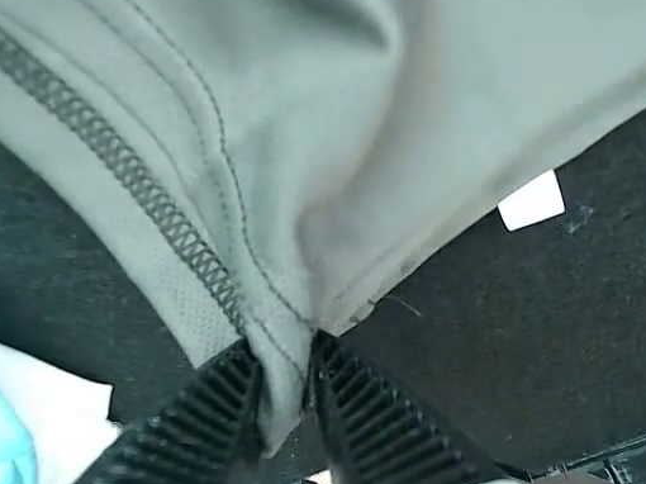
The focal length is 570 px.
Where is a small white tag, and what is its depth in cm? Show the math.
Pixel: (532, 200)
Edge pixels: (501, 213), (560, 190)
Apparent span = sqrt((560 - 501)**2 + (213 - 190)**2) = 63 px
Real span ~ 1.6 cm
Distance = focal length * real span / apparent span = 570 * 1.6 / 63 = 14.5 cm
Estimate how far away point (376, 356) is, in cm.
18.5
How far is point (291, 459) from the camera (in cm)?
21.5
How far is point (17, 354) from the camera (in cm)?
16.0
